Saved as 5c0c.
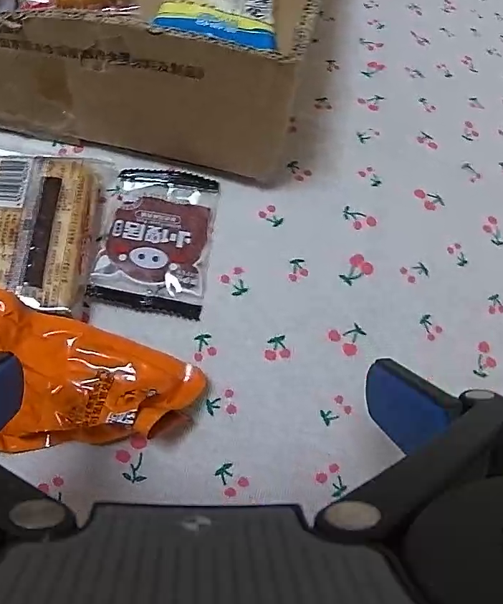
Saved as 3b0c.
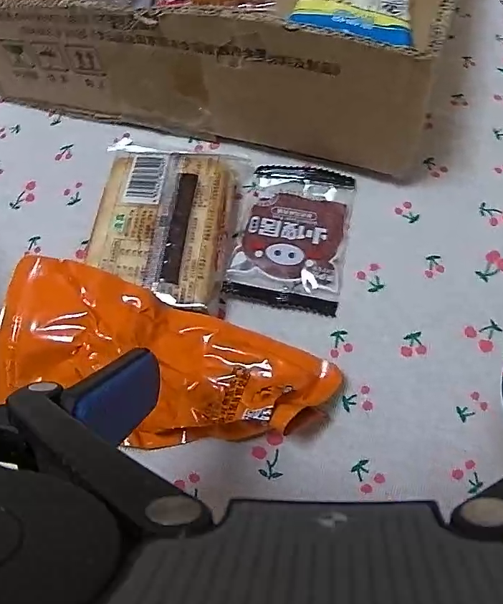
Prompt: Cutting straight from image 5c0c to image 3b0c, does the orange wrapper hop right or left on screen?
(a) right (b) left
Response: (a)

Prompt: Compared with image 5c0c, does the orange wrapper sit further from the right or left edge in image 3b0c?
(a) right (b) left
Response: (b)

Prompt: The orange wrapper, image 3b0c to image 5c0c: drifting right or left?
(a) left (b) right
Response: (a)

